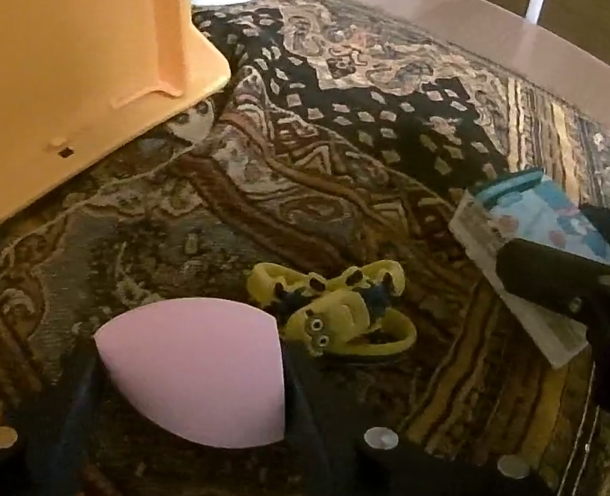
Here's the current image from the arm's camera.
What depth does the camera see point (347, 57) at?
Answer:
about 10.8 inches
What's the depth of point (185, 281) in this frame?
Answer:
about 5.9 inches
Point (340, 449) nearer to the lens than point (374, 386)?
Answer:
yes
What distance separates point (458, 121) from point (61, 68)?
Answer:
about 8.0 inches
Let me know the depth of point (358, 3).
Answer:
about 13.7 inches
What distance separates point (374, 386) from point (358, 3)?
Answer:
about 12.7 inches
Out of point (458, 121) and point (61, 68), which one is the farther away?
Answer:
point (458, 121)
